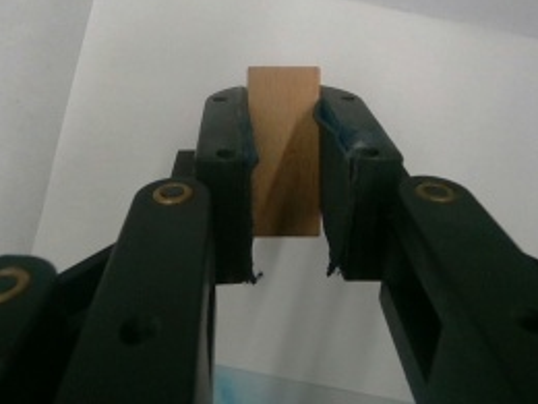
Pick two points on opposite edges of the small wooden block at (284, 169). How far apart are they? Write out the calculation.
Actual size ~ 3.9 cm
Edges: (284, 67), (284, 235)
Apparent size = 235 - 67 = 168 px
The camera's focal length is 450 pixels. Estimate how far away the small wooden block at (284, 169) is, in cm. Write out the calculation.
Distance from the camera = focal length * actual size / apparent size = 450 * 3.9 / 168 = 10.4 cm
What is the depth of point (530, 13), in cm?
13.5
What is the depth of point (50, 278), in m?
0.062
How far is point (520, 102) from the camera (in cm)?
13.2
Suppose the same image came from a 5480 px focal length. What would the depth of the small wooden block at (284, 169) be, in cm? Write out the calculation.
Distance from the camera = focal length * actual size / apparent size = 5480 * 3.9 / 168 = 127.2 cm
